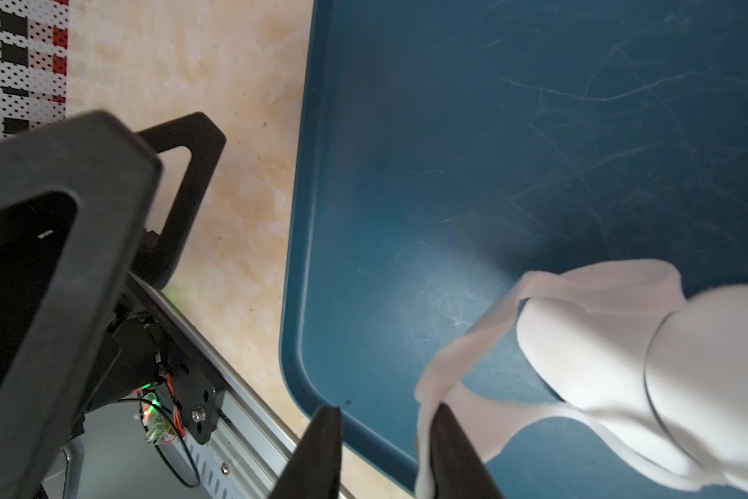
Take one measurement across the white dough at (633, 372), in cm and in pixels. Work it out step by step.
Real span ≈ 7.5 cm
Edges: (633, 260), (634, 469)
Span in pixels = sqrt((634 - 633)^2 + (469 - 260)^2) = 209 px
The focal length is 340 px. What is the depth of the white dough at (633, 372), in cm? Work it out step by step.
Depth = focal length * real span / span in pixels = 340 * 7.5 / 209 = 12.2 cm
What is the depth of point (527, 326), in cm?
14.7
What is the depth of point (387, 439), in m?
0.198
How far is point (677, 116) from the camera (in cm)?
11.7
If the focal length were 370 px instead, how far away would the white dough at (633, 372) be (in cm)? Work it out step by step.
Depth = focal length * real span / span in pixels = 370 * 7.5 / 209 = 13.3 cm
